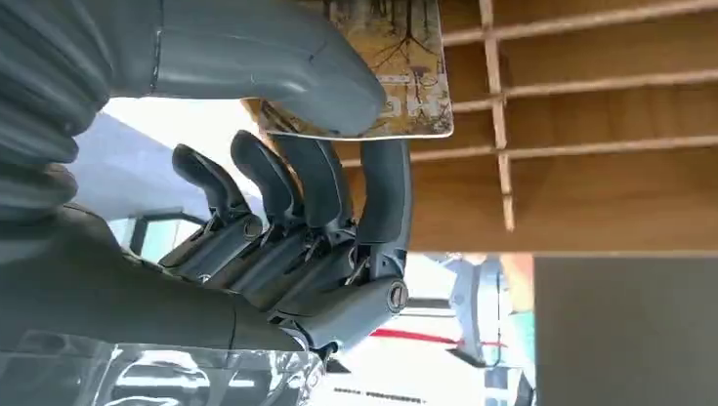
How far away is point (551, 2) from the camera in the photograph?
0.441 feet

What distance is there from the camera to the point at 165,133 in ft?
1.369

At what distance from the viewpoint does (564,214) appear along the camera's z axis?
0.661 feet

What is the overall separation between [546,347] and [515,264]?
1.807ft

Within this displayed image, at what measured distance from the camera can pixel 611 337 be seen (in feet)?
0.833

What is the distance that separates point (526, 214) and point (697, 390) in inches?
5.54

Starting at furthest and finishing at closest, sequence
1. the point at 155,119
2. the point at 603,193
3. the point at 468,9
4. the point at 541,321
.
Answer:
the point at 155,119 → the point at 541,321 → the point at 603,193 → the point at 468,9

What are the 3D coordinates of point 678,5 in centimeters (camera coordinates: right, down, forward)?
(9.3, -5.8, 11.9)

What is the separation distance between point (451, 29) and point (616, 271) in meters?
0.220

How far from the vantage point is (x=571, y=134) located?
16.4 cm

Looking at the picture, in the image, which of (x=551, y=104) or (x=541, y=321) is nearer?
(x=551, y=104)

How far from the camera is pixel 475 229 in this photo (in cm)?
21.6

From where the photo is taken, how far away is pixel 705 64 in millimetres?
130

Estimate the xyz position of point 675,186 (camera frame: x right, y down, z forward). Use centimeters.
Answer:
(14.4, -0.7, 18.7)

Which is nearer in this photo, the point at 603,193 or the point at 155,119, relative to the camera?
the point at 603,193

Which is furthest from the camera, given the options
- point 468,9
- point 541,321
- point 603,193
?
point 541,321

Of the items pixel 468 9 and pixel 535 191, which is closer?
pixel 468 9

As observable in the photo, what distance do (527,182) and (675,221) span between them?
0.214 feet

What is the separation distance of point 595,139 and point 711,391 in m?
0.173

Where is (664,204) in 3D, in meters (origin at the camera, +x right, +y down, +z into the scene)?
(0.138, 0.001, 0.186)

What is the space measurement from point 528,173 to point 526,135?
0.052 m

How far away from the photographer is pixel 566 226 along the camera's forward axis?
0.199 metres

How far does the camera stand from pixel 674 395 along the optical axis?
226 millimetres
